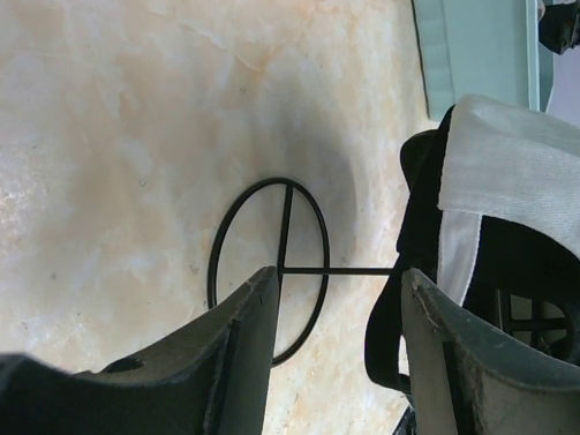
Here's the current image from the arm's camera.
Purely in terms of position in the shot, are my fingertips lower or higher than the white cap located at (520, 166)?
lower
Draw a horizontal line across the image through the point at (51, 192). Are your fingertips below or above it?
below
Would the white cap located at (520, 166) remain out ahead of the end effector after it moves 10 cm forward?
no
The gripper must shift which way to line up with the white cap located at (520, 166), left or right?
right
